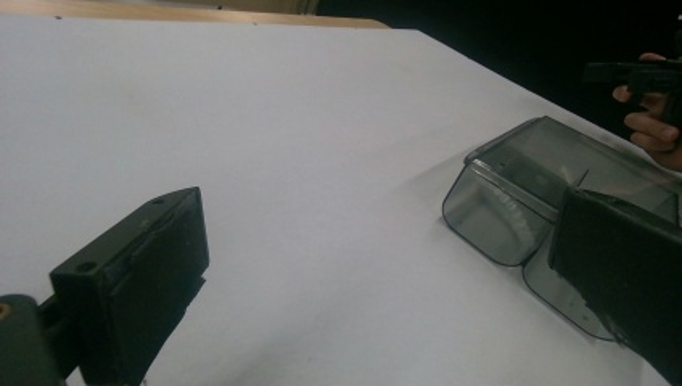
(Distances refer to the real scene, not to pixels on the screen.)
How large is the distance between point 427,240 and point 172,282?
170 millimetres

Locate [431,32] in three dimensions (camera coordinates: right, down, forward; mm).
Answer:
(201, -355, 769)

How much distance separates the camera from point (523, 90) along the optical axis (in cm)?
60.4

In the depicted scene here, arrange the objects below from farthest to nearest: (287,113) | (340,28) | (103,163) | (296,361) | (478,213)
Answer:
1. (340,28)
2. (287,113)
3. (478,213)
4. (103,163)
5. (296,361)

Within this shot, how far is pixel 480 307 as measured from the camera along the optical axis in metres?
0.19

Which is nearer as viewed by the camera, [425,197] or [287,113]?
[425,197]

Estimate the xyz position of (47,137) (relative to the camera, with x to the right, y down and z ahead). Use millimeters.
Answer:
(-158, -30, 186)

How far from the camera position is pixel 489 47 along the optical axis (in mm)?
707

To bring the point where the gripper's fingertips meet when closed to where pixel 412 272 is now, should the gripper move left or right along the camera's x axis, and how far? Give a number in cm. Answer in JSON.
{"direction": "right", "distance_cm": 3.0}

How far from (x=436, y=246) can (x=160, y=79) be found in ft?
0.78

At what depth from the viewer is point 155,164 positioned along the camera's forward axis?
196 mm

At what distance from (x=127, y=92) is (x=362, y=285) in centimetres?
20.7

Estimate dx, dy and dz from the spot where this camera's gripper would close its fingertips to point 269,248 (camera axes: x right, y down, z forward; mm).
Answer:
(-46, 26, 63)

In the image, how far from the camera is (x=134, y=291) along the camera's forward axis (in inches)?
2.39

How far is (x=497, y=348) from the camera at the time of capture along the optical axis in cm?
17.0

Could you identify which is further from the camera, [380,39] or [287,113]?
[380,39]

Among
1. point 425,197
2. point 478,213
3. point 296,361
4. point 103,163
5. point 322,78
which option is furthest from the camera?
point 322,78

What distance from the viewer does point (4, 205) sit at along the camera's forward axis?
0.489 ft

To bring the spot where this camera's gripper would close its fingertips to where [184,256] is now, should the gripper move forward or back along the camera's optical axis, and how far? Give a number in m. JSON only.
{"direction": "back", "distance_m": 0.034}

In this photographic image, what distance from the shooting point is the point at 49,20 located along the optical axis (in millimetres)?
281

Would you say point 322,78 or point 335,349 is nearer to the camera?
point 335,349

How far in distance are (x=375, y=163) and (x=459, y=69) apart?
393 mm

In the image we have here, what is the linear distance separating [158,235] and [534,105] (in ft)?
2.01

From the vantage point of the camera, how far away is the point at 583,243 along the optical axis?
0.261ft

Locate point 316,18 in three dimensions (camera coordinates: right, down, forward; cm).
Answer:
(-4.5, -31.2, 62.1)

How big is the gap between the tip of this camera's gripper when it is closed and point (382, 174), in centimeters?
15.0

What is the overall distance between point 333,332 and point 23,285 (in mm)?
119
